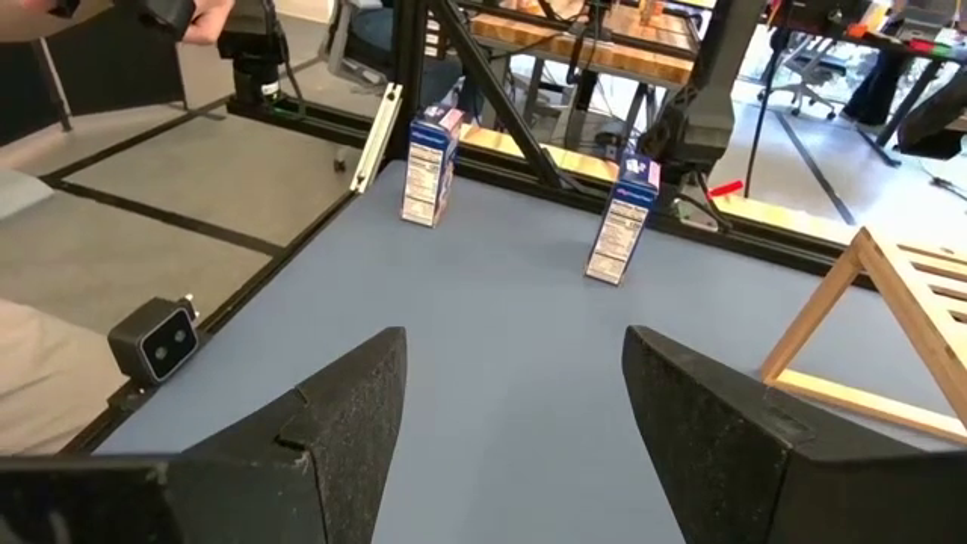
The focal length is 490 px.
(1) How far forward is the blue box at (632, 198), measured from the fingertips along where the gripper points? Give it in centimeters. Leave out the unit.
Solution: 37.2
(2) Tell me the sideways distance I'd have to cover to line up with the blue box at (632, 198). Give it in centimeters. Leave out the unit. Positive means left.
Solution: -13.6
